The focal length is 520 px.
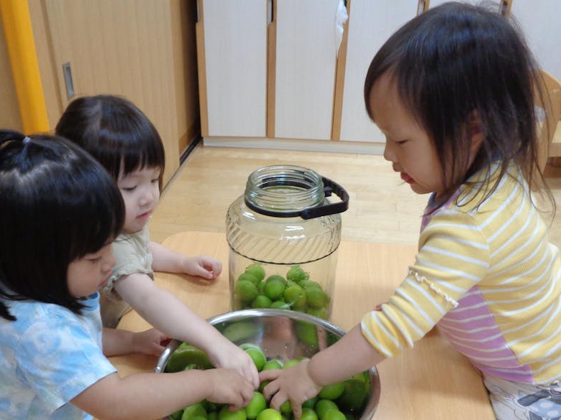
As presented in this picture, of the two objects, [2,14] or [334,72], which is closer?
[2,14]

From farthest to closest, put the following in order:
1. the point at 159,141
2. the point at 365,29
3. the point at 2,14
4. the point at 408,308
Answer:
the point at 365,29
the point at 2,14
the point at 159,141
the point at 408,308

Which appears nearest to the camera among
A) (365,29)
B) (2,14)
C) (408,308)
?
(408,308)

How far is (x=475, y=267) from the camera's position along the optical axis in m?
0.63

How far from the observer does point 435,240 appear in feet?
2.08

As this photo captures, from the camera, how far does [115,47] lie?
1.88 m

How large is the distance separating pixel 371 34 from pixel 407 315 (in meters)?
2.37

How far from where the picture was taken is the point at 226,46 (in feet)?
9.30

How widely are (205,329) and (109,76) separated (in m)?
1.41

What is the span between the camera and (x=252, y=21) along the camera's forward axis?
2756mm

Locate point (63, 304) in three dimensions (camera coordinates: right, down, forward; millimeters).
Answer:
(-267, 116, 635)

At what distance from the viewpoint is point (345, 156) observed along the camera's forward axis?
3.07 m

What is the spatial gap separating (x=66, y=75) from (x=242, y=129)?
160cm

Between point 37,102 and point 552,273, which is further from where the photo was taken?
point 37,102

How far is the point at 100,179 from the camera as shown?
23.5 inches

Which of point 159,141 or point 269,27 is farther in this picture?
point 269,27

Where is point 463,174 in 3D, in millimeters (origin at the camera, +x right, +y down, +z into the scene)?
(233, -46, 676)

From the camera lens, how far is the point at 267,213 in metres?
0.75

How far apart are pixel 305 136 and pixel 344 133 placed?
0.74 ft

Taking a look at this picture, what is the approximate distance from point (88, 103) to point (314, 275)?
0.46m

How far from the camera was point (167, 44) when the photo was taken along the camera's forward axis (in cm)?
243

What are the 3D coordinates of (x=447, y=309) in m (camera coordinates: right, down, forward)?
(0.20, 0.12, 0.63)

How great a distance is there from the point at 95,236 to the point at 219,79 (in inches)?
96.7
